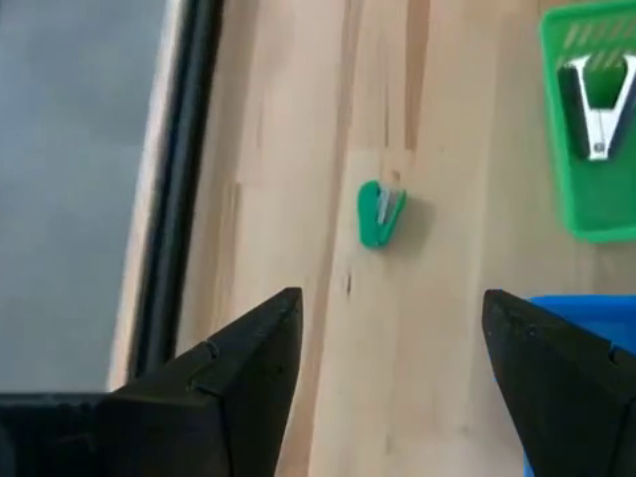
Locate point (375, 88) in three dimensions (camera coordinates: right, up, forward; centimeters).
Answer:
(3.7, 9.5, 27.1)

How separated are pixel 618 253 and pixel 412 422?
0.495ft

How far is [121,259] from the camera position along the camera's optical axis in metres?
1.261

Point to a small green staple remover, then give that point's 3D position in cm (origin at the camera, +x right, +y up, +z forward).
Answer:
[380, 213], at (3.7, 1.4, 24.8)

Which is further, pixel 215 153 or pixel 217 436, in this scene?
pixel 215 153

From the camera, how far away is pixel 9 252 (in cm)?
135.8

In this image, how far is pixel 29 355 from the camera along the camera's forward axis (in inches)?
50.94

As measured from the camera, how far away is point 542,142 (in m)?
0.242

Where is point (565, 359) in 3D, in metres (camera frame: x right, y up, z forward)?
(0.042, -0.020, 0.068)

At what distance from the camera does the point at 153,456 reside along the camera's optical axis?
4.5cm

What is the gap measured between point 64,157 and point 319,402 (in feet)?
4.499

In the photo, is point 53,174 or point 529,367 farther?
point 53,174

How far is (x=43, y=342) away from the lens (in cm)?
128.9

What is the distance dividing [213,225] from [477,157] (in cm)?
17.2

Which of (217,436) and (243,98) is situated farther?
(243,98)

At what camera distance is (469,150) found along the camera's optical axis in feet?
0.826

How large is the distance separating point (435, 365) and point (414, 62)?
0.186 metres

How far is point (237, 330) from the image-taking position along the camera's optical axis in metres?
0.082
